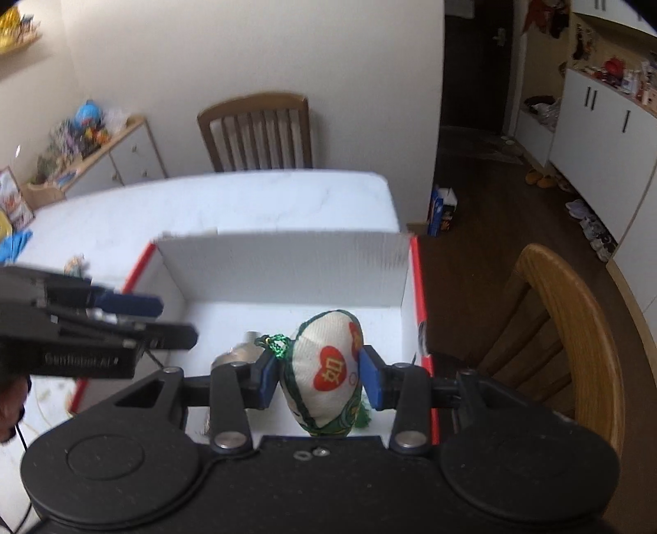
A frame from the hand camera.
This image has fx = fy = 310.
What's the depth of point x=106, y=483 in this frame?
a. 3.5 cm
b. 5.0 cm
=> a. 3.5 cm
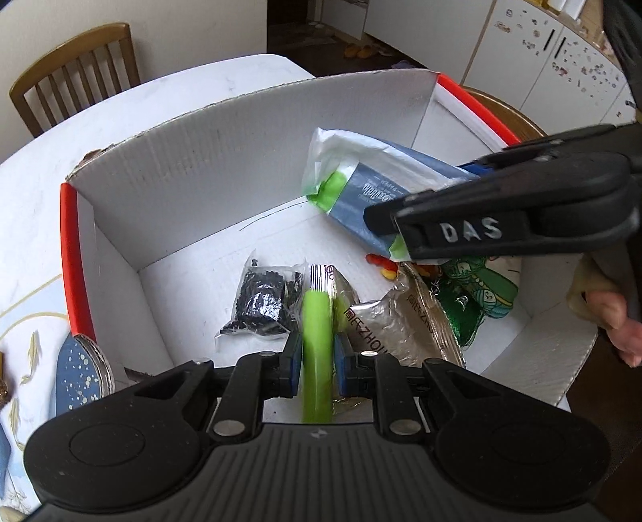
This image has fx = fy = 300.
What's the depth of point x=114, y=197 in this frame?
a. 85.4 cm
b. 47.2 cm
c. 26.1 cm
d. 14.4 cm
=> d. 14.4 cm
